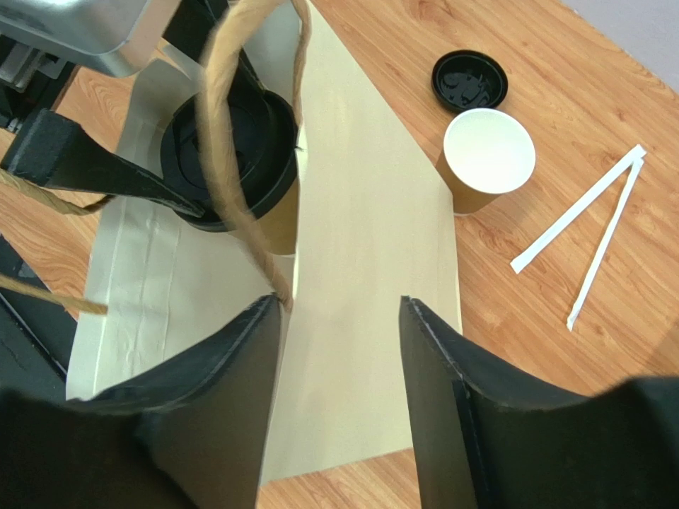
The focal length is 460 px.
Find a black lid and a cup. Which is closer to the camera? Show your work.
Black lid: pixel (467, 75), depth ≈ 55.3 cm
Cup: pixel (486, 161), depth ≈ 42.0 cm
Compare the depths: 42.0 < 55.3
Closer: cup
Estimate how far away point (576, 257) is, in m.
0.50
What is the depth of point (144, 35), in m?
0.10
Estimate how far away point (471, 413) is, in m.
0.07
